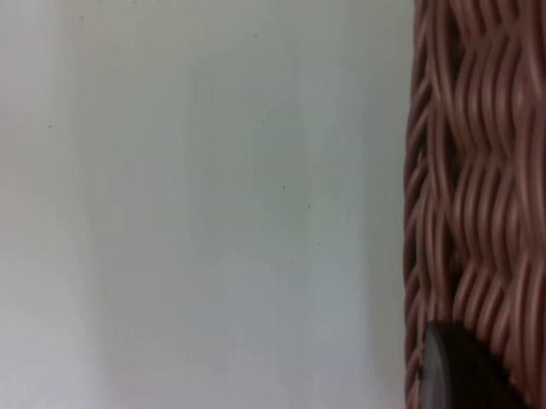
- Can you tell how far the point at (397, 62) is from the camera?
A) 50 cm
B) 200 cm
C) 25 cm
D) 100 cm
- C
- What's the z-distance of the point at (217, 369) from the camera?
A) 23 cm
B) 13 cm
- A
- What's the depth to the point at (84, 339)?
A) 3 cm
B) 10 cm
C) 20 cm
D) 5 cm
- C
- What is the distance between the camera and the point at (107, 333)?
A) 21 cm
B) 3 cm
C) 6 cm
D) 11 cm
- A
- Give me the depth of the point at (284, 189).
A) 46 cm
B) 23 cm
- B
- Guess how far the point at (136, 155) is from the lens.
A) 21 cm
B) 5 cm
C) 10 cm
D) 3 cm
- A
